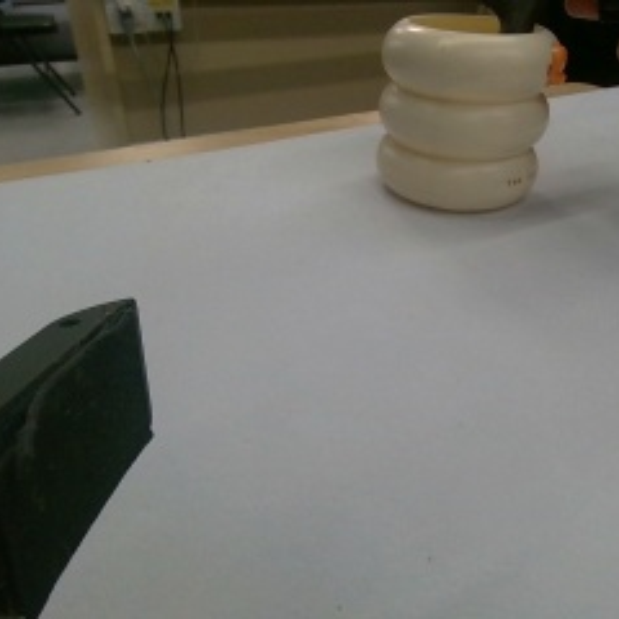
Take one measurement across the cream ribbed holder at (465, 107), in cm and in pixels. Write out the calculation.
Real size ~ 9.8 cm
Opposite edges: (381, 107), (548, 118)
Apparent size = sqrt((548 - 381)**2 + (118 - 107)**2) = 167 px
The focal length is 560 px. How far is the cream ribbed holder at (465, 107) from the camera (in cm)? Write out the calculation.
Depth = focal length * real size / apparent size = 560 * 9.8 / 167 = 32.9 cm
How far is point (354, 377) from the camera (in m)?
0.22
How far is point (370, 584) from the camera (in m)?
0.15
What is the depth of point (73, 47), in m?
2.75
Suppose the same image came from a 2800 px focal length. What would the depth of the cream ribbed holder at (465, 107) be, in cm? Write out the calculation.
Depth = focal length * real size / apparent size = 2800 * 9.8 / 167 = 164.3 cm
